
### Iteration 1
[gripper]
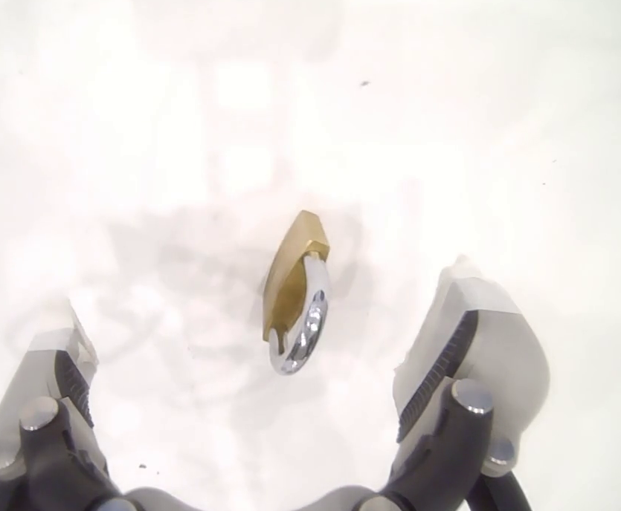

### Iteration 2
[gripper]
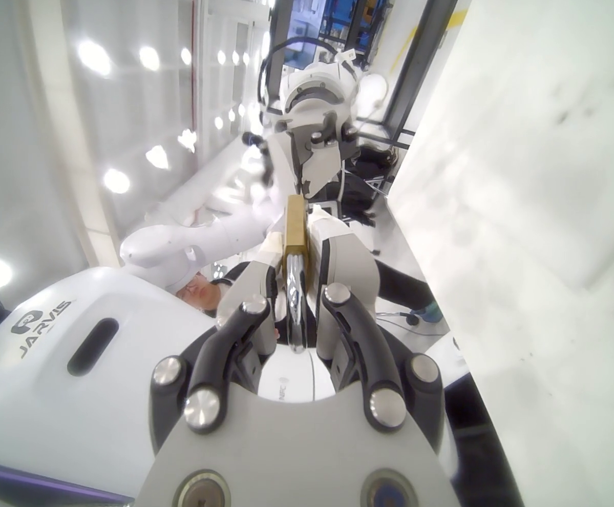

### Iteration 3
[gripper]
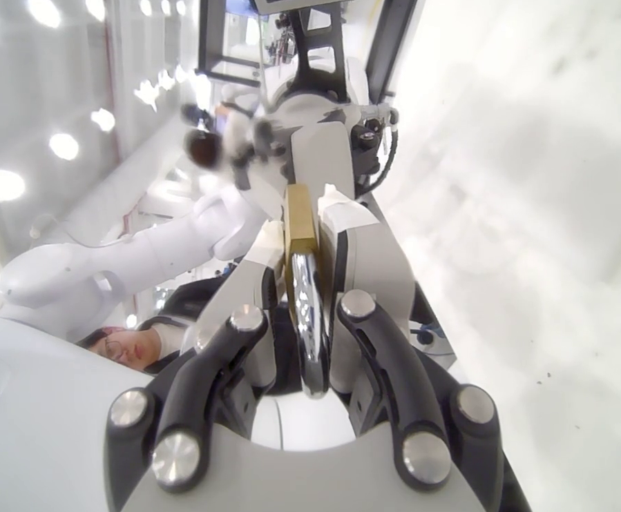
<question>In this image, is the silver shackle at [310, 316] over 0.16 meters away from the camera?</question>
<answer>No.</answer>
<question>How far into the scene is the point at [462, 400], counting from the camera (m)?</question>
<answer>0.073 meters.</answer>
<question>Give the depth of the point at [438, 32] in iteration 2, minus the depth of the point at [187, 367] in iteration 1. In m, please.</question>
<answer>0.768 meters.</answer>
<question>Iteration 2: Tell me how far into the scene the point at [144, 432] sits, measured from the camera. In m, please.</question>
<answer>0.240 meters.</answer>
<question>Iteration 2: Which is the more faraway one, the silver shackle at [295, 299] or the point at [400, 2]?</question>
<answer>The point at [400, 2].</answer>
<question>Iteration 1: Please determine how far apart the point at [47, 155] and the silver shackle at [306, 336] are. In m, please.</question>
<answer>0.122 meters.</answer>
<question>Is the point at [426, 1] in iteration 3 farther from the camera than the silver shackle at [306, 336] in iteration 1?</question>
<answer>Yes.</answer>
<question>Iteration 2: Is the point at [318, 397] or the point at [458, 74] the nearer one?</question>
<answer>The point at [318, 397].</answer>
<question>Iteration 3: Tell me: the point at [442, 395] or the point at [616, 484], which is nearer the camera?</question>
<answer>The point at [442, 395].</answer>
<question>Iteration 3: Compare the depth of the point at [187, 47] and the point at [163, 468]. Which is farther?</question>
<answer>The point at [187, 47].</answer>
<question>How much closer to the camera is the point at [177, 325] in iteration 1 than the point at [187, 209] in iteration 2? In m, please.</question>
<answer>4.668 meters.</answer>
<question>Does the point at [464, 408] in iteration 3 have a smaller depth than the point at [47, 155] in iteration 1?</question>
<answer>Yes.</answer>
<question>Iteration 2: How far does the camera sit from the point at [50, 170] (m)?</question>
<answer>3.065 meters.</answer>
